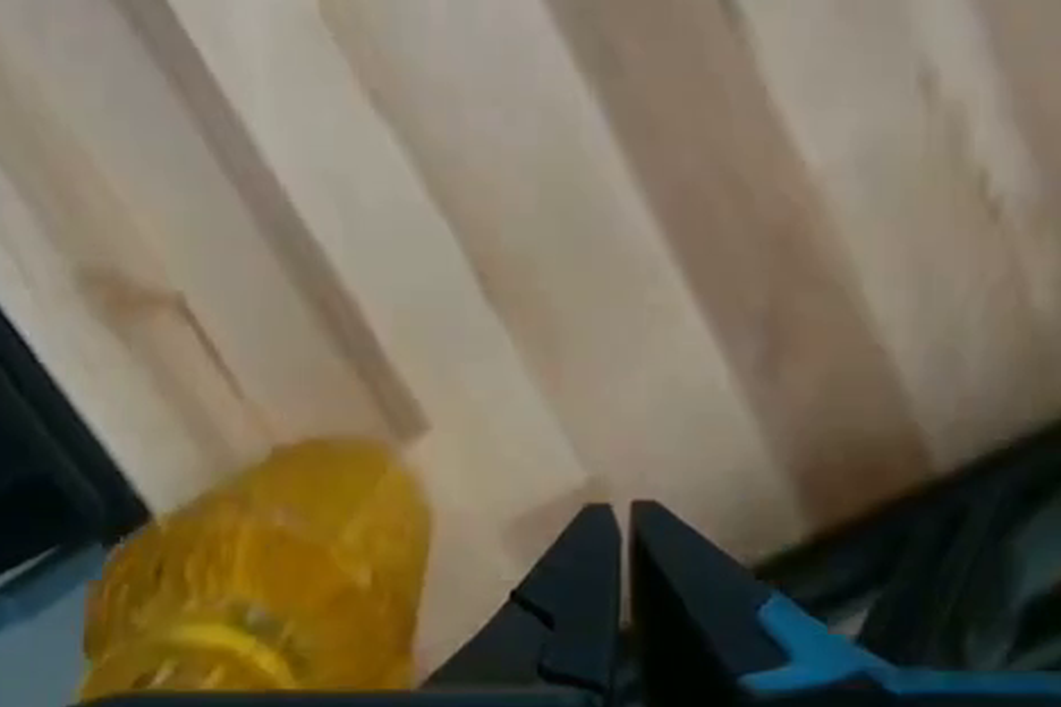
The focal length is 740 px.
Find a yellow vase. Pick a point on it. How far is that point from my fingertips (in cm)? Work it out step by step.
Where the fingertips would meet: at (622, 535), depth ≈ 10.9 cm
Yellow vase: at (257, 597), depth ≈ 14.9 cm
Ahead = object depth − fingertip depth = 14.9 − 10.9 = 4.0 cm
Right of the fingertips ≈ -7.0 cm
Down from the fingertips ≈ 1.9 cm
Distance = √(ahead² + right² + down²) = √(4.0² + (-7.0)² + 1.9²) = 8.3 cm
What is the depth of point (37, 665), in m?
0.636
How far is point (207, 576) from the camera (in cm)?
14.9
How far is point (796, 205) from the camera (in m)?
0.207
